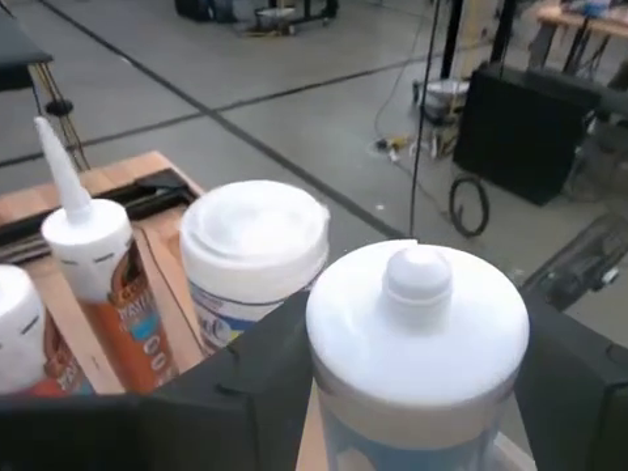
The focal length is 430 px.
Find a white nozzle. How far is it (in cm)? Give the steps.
Position in the image: (75, 198)
Endpoints: (49, 124), (82, 220)
Size in the image = sqrt((82 - 49)**2 + (220 - 124)**2) = 102 px
Real size ~ 6.1 cm
Distance = focal length * real size / size in the image = 430 * 6.1 / 102 = 25.7 cm
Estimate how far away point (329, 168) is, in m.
2.419
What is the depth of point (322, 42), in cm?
424.0
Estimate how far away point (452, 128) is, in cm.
269.2
